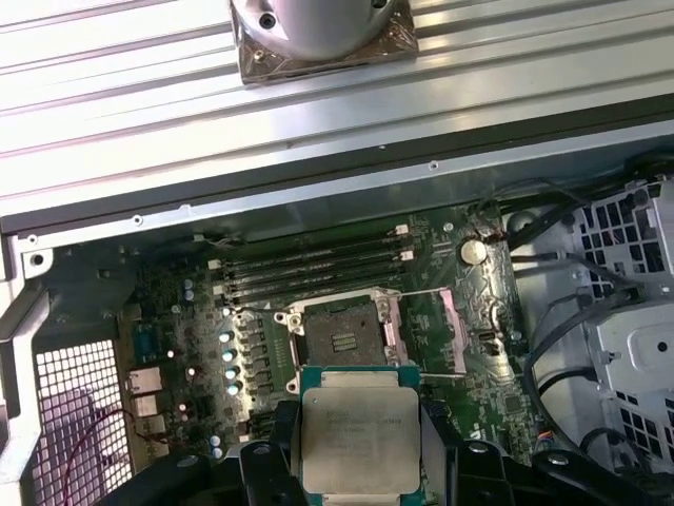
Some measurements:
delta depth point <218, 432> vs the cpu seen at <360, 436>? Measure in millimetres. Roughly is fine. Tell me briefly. That's about 173 millimeters.
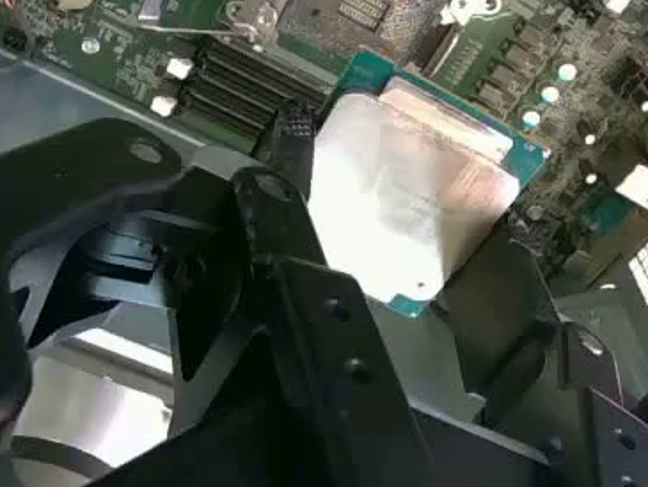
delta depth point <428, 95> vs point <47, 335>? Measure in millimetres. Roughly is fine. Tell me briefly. That's about 37 millimeters.
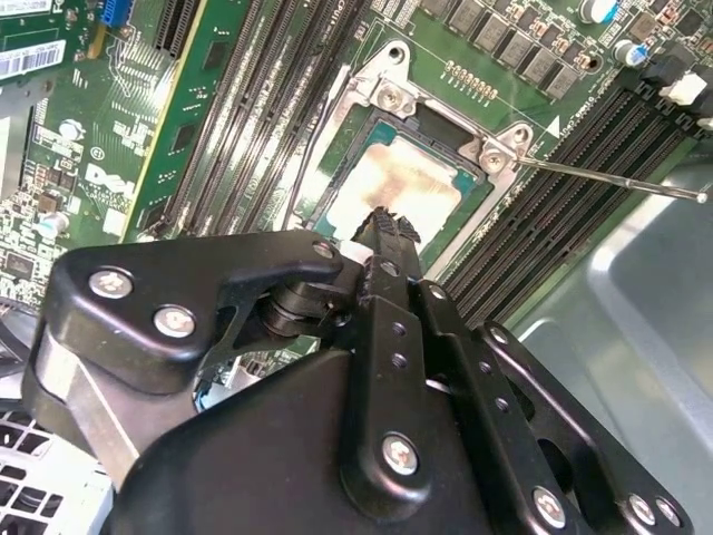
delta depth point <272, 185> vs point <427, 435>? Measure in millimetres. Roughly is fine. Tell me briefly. That's about 109 millimeters.
